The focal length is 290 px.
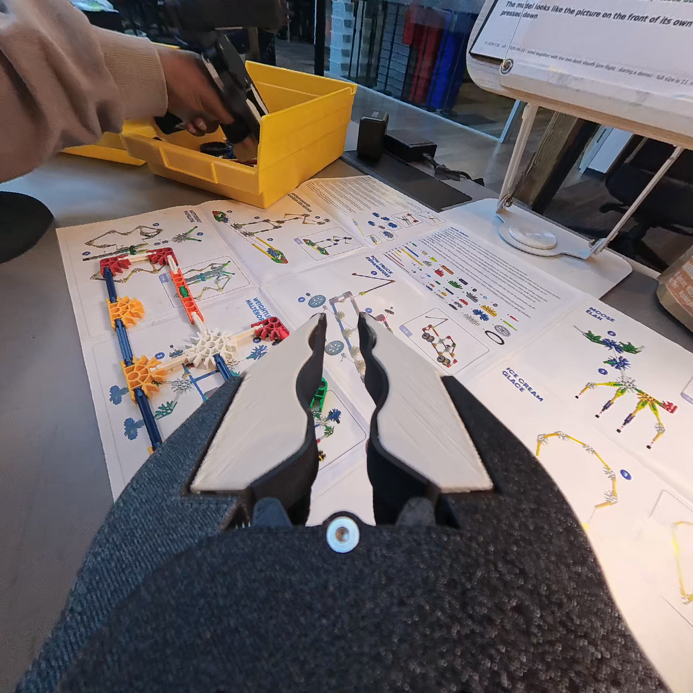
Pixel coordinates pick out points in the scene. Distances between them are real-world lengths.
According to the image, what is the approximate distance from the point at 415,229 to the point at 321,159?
216 millimetres

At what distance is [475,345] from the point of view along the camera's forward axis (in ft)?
0.85

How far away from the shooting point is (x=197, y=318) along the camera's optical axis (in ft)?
0.80

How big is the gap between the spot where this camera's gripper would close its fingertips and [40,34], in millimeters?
355

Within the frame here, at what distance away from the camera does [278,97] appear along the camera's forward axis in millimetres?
525

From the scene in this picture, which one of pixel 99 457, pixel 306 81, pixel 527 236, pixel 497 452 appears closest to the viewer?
pixel 497 452

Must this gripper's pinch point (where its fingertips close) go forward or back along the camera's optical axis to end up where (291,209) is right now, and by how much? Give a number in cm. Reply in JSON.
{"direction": "forward", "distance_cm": 23.9}

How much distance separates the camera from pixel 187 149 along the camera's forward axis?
35.7 centimetres

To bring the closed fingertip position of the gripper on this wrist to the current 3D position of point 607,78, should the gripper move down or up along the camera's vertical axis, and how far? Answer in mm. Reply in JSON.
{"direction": "up", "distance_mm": 221}

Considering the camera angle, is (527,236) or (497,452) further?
(527,236)

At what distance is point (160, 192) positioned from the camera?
387mm

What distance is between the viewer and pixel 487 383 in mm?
235

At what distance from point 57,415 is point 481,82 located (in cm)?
50.0

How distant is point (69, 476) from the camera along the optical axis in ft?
0.54

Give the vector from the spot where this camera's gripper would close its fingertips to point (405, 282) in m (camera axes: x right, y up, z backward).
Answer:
(0.063, 0.055, -0.160)

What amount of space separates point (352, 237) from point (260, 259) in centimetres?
11.8

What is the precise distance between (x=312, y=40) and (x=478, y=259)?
667.4 centimetres

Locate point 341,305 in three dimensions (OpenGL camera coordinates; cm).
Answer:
(-0.4, 4.0, -28.0)

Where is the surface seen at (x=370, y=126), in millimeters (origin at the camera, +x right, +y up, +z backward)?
(44, 395, -521)

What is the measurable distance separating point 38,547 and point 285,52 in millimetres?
6239

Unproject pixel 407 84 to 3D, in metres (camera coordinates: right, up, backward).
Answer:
(0.883, 3.807, -4.221)

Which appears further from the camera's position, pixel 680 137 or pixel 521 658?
pixel 680 137

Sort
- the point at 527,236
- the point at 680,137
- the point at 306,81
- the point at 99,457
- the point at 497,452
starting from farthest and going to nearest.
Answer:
the point at 306,81 > the point at 527,236 > the point at 680,137 > the point at 99,457 > the point at 497,452

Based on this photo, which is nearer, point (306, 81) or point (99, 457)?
point (99, 457)

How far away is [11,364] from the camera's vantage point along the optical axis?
8.07 inches

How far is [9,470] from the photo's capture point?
0.16 m

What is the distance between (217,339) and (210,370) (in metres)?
0.03
